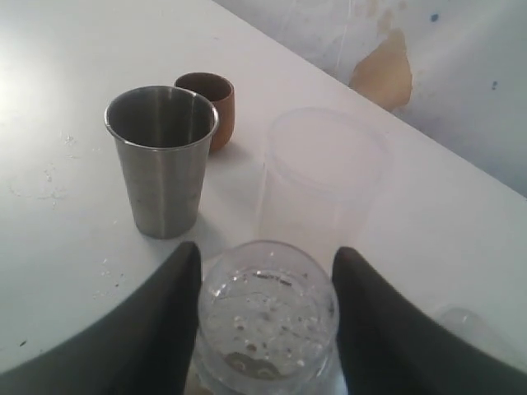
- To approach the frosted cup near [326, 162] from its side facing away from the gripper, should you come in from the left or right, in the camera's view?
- Right.
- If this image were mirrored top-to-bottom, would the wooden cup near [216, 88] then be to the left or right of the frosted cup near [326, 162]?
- Left.
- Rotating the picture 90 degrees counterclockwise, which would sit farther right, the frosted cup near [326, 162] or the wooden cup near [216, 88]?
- The frosted cup.
